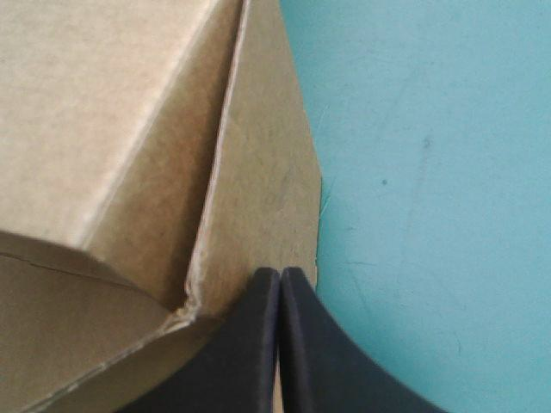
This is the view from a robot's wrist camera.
- Is the box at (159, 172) right of the gripper or left of it?
- Left.
- Q: Based on the wrist camera image, which vertical direction must the end effector shift to point directly at the box?
- Up.
